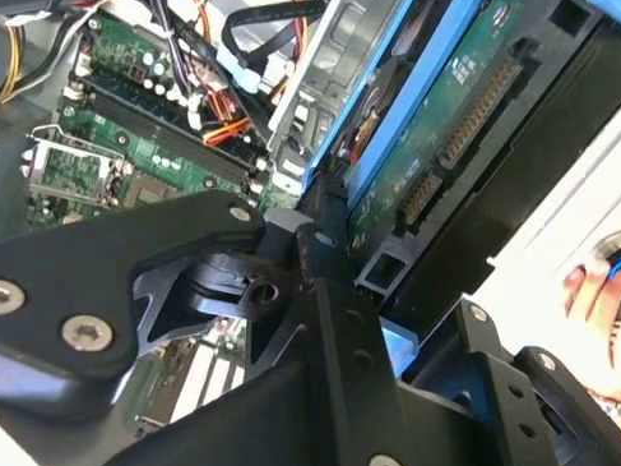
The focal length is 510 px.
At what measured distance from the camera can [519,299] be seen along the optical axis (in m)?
0.481

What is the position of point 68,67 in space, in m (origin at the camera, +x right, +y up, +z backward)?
(-0.183, 0.126, -0.398)

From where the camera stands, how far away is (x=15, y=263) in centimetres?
7.1

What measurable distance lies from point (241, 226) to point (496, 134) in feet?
0.192

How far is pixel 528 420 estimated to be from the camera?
82 millimetres

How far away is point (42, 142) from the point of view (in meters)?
0.393

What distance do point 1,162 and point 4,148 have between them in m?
0.011

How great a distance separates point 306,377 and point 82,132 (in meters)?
0.389

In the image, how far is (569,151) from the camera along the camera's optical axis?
0.107 meters

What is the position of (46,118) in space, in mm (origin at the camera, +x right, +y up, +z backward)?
(-208, 90, -413)

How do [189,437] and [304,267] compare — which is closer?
[189,437]

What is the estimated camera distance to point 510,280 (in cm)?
47.1

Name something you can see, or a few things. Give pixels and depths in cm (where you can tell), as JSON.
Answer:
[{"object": "motherboard", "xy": [125, 120], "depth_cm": 39.2}, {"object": "disk", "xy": [443, 120]}]

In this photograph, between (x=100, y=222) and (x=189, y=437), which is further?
(x=100, y=222)

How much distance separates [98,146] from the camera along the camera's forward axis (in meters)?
0.412

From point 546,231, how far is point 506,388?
399mm

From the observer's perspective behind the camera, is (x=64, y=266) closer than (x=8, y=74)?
Yes

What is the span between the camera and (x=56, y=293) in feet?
0.230
